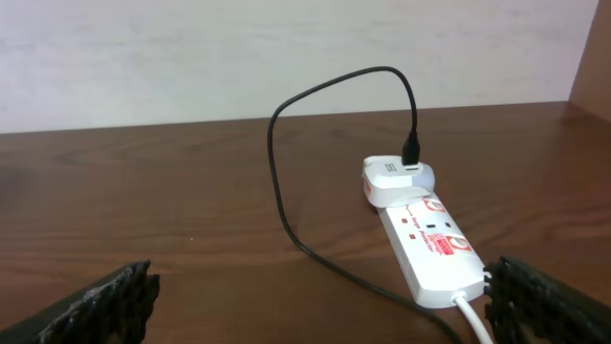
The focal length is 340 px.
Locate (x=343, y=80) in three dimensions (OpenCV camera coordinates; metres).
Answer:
(0.064, -0.156, 0.577)

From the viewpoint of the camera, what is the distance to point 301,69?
1.897ft

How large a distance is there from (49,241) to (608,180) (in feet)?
2.122

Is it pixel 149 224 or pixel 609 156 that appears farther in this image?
pixel 609 156

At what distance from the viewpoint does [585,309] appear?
61 millimetres

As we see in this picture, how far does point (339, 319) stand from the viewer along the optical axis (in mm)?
264

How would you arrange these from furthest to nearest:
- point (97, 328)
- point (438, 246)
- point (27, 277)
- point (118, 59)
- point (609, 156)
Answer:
point (118, 59), point (609, 156), point (27, 277), point (438, 246), point (97, 328)

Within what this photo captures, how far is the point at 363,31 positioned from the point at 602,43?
409 mm

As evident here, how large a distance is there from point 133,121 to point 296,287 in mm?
469

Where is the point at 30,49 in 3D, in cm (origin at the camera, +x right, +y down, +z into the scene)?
(-42.6, -19.0, 53.1)

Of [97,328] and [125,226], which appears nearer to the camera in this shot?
[97,328]

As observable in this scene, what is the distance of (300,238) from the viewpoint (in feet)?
1.130

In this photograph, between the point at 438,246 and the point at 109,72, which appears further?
the point at 109,72

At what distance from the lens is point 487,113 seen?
23.07 inches

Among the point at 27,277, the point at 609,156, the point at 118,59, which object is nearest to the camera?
the point at 27,277

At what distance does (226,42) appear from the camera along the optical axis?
546 millimetres

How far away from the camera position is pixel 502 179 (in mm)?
416

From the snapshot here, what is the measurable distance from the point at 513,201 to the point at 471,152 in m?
0.114

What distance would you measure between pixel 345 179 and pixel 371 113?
0.724 feet

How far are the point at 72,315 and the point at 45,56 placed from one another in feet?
2.060

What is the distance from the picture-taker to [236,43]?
548 millimetres

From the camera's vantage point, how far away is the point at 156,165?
494 millimetres

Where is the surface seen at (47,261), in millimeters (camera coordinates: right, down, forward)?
(-256, 89, 342)
